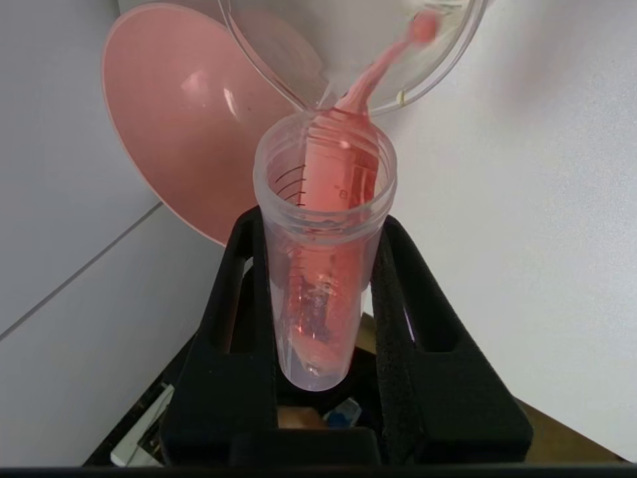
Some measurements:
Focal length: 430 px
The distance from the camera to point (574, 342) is 29.5 centimetres.
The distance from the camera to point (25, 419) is 40.7 centimetres.
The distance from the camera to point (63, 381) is 44.0 centimetres.
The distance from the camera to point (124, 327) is 51.1 centimetres.
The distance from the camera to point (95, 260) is 39.8 centimetres.
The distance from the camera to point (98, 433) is 57.9 centimetres.
